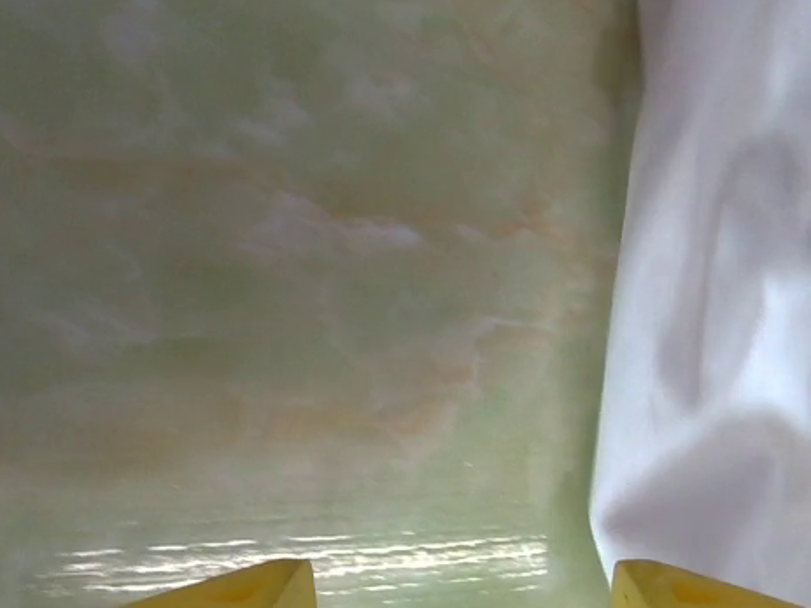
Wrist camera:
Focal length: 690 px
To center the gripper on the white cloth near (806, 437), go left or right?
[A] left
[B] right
B
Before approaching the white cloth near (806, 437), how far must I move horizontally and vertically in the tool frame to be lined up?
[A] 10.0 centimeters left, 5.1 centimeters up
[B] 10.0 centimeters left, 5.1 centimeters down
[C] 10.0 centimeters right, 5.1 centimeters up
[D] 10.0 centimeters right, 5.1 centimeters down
D
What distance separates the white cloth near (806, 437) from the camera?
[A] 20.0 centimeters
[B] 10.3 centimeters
A
